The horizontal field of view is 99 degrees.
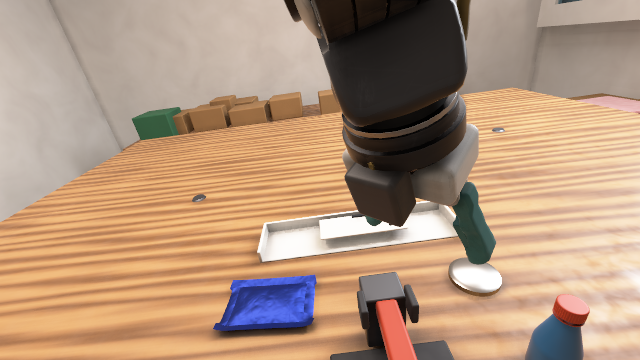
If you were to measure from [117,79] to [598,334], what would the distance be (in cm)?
373.0

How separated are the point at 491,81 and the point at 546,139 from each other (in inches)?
94.64

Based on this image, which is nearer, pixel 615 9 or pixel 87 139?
pixel 615 9

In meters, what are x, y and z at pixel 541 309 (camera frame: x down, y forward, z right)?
(0.217, 0.462, 0.371)

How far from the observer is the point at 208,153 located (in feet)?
4.802

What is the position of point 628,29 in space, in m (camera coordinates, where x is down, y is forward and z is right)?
(-1.130, 2.075, 2.316)

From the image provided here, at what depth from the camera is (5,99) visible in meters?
2.071

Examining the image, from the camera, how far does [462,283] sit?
514 mm

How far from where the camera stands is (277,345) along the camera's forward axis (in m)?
0.467

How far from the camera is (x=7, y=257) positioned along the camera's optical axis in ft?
2.689

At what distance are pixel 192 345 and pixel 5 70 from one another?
292.2 centimetres

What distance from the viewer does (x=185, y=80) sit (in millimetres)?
2893

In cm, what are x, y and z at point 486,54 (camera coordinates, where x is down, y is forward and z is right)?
(-132.2, 291.1, 175.4)

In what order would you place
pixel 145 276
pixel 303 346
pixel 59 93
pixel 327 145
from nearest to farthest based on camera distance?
pixel 303 346
pixel 145 276
pixel 327 145
pixel 59 93

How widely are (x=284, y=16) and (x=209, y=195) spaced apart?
2.340 metres

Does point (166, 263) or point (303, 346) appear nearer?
point (303, 346)

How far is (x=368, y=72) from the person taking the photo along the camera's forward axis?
12.0cm

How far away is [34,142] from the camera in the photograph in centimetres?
223.9

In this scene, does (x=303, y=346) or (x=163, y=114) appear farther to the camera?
(x=163, y=114)

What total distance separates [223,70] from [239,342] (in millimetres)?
2906

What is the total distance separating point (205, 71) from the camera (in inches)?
112.74

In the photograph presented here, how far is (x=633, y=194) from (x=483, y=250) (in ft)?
2.788

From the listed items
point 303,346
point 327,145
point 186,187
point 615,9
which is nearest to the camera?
point 303,346
